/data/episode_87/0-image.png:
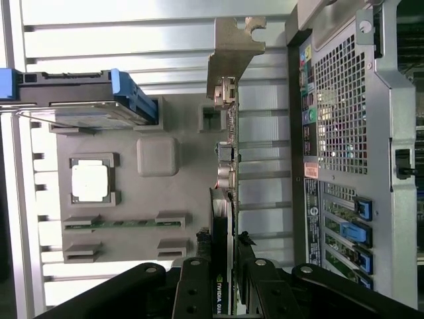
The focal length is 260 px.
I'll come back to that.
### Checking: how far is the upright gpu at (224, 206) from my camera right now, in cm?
13.8

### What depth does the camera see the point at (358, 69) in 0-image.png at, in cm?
20.3

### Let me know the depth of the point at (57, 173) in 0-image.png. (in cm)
33.1

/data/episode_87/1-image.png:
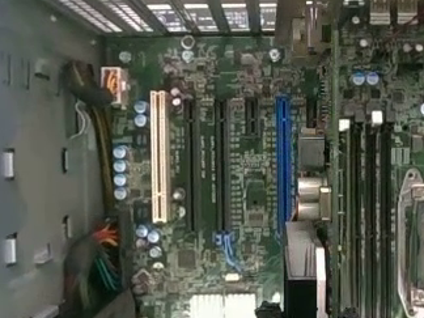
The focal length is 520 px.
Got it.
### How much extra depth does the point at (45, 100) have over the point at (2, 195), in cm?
4.4

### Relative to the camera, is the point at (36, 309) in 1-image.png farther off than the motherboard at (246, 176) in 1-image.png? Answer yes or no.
No

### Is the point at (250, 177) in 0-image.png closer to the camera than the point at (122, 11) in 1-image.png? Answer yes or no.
No

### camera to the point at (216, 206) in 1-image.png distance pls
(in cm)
34.9

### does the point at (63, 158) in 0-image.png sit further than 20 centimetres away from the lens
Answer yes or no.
Yes

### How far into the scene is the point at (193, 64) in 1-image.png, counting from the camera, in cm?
35.2

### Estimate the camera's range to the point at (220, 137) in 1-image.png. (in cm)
34.5

